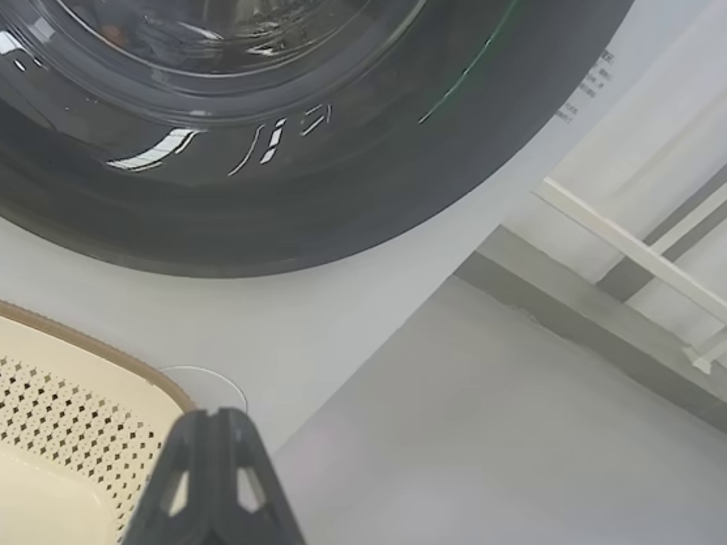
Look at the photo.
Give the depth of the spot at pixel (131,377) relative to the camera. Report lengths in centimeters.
about 47.2 cm
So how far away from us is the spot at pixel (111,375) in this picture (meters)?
about 0.470 m
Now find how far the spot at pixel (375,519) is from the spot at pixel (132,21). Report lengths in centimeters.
about 56.5 cm
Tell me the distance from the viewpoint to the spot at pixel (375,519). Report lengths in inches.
about 28.0 in
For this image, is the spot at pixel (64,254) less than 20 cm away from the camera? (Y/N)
N
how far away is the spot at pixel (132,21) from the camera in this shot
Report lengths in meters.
about 0.383 m
